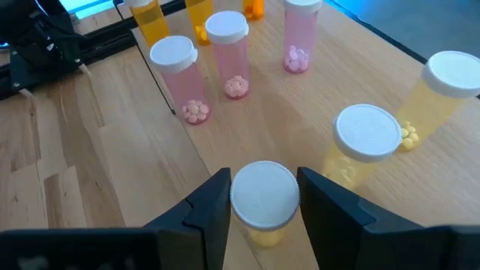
How far does the pink medicine bottle at pixel (302, 43) sit to either side of the jaws, in cm? Just about 3 centimeters right.
how to center the jaws on the yellow bottle at pixel (151, 27)? left or right, up or down, how much
(in cm) 9 centimeters left and 7 centimeters up, then it's aligned.
my fingertips and the white cap at pixel (265, 191): how far apart, in cm? Estimated at 2 centimeters.
How far away does the pink medicine bottle at pixel (302, 43) sit from the point where this was shot, in cm? Close to 19 centimeters.
